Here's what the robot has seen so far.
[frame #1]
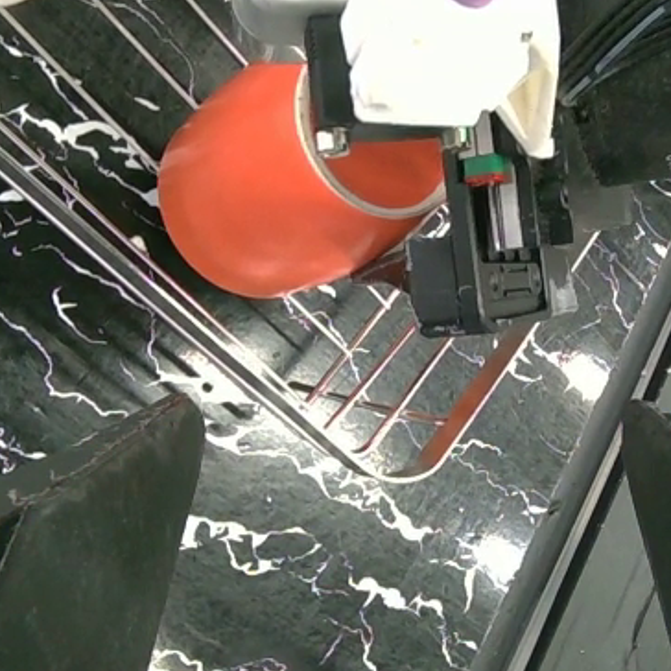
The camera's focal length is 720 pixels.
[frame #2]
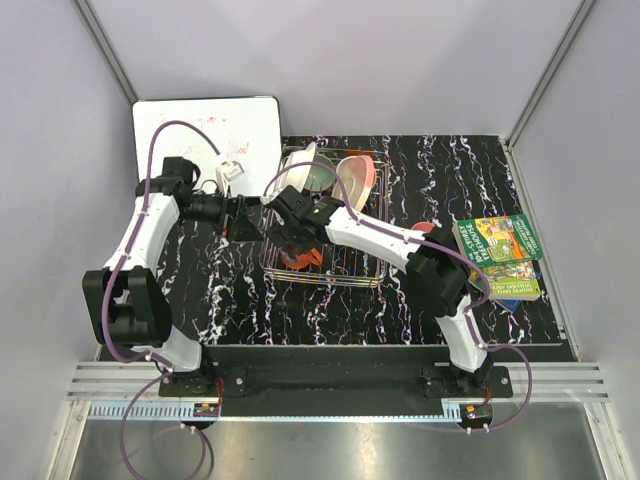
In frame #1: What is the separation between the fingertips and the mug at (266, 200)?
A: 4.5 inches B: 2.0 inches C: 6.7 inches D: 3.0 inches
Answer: A
